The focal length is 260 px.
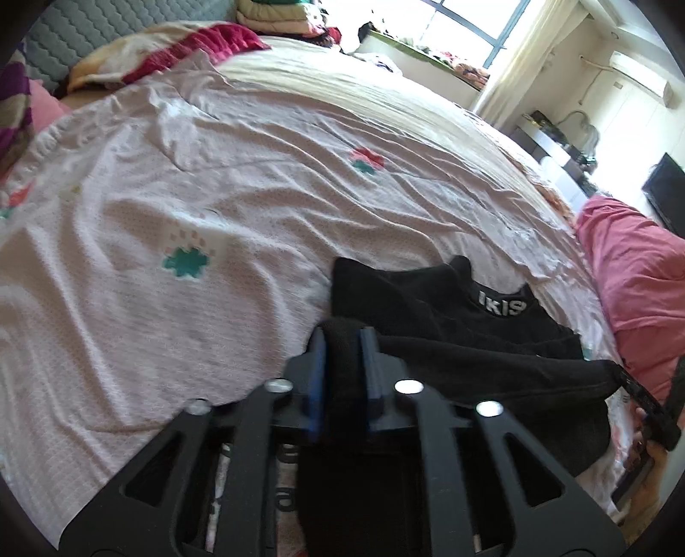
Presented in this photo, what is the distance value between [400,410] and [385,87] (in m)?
1.024

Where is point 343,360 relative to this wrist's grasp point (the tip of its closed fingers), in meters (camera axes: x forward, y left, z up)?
(-0.028, -0.001, 0.000)

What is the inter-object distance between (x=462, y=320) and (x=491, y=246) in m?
0.171

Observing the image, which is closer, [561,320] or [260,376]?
[260,376]

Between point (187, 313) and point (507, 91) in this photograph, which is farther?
point (507, 91)

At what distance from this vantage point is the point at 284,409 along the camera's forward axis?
0.224 ft

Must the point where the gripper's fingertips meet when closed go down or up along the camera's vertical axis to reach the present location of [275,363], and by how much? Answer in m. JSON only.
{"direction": "down", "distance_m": 0.021}

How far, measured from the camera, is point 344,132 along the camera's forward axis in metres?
0.375

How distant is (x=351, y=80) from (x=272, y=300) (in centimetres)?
80.7

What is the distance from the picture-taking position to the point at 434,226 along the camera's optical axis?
0.303 metres

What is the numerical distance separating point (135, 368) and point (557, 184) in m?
2.699

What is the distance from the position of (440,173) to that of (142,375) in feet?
1.558

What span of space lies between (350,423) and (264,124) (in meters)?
0.355

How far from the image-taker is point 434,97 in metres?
1.036

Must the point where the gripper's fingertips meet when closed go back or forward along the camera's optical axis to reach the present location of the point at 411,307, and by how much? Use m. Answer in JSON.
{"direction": "forward", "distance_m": 0.057}

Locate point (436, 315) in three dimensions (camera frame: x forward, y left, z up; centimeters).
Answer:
(20.5, -7.8, -3.5)

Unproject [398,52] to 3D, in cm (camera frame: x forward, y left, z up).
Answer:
(179.0, -53.1, 207.9)

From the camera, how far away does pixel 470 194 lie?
416 millimetres

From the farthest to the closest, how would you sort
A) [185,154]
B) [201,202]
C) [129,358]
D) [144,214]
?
[185,154] > [201,202] > [144,214] > [129,358]

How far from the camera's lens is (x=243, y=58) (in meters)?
0.556

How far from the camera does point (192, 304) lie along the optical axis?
160 millimetres

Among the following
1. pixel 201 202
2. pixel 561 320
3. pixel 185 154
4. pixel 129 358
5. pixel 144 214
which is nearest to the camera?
pixel 129 358

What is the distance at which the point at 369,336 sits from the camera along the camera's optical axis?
106 mm

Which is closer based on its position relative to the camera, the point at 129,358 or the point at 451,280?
the point at 129,358

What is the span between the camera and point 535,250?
0.403 metres

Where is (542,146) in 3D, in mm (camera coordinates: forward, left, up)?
(1840, -2009, 1273)

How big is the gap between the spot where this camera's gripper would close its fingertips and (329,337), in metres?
0.026
